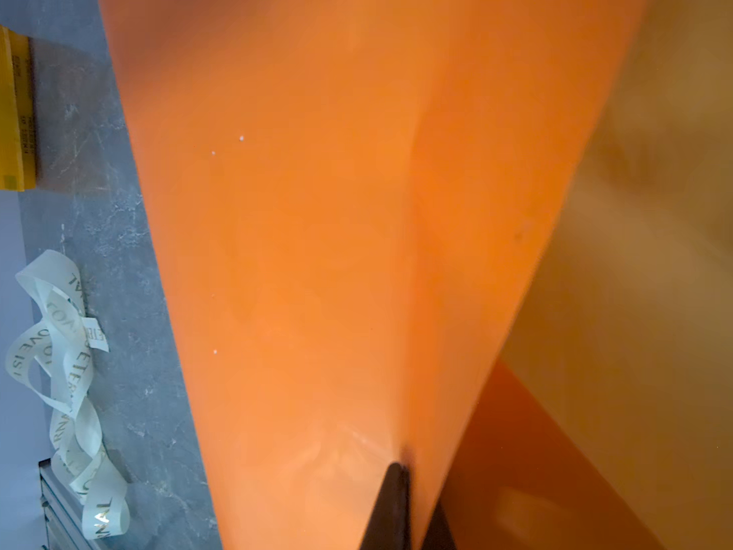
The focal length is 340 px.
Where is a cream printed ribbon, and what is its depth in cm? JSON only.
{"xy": [59, 342], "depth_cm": 30.8}
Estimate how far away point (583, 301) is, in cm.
8.1
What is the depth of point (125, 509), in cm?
27.5
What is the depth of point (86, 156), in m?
0.26
